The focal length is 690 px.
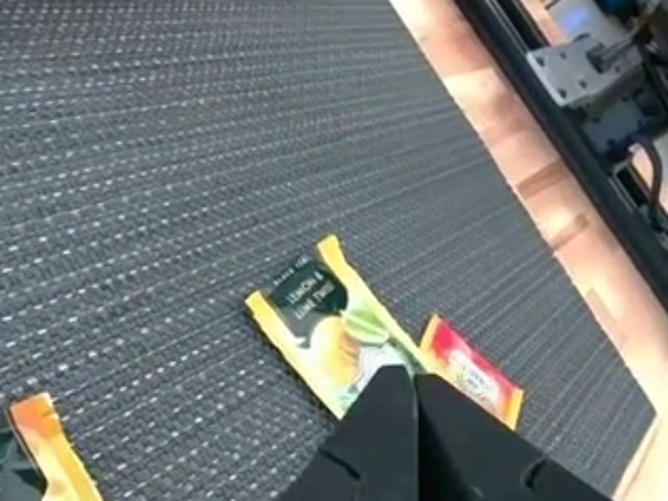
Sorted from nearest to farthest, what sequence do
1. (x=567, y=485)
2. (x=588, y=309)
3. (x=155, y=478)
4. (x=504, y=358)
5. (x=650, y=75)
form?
(x=567, y=485) → (x=155, y=478) → (x=504, y=358) → (x=588, y=309) → (x=650, y=75)

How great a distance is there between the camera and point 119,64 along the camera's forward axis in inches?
11.44

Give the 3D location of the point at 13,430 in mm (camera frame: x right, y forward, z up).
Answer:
(-91, 194, -51)

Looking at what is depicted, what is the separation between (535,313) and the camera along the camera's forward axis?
398mm

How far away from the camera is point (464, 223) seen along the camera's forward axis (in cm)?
39.6

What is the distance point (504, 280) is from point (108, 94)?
0.768ft

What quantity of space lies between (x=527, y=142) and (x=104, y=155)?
1.102 ft

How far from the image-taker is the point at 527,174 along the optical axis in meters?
0.48

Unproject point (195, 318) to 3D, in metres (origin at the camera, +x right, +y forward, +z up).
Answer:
(-0.051, 0.252, -0.025)

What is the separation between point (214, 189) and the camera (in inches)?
11.40

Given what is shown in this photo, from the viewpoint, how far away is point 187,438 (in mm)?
227

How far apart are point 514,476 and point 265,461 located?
7.23 inches

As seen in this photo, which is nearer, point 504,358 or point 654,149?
point 504,358

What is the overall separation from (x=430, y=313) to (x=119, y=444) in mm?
172

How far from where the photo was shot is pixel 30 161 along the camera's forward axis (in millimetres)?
242

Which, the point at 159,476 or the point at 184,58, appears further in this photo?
the point at 184,58

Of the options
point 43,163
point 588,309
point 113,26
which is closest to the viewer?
point 43,163

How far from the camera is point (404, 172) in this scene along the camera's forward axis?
384 mm

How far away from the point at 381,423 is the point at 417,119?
0.35m

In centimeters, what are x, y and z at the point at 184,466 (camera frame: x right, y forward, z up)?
(-4.8, 22.1, -7.0)

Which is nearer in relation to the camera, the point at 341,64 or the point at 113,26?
the point at 113,26

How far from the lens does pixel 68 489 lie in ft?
0.64

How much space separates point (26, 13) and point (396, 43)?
0.24 metres
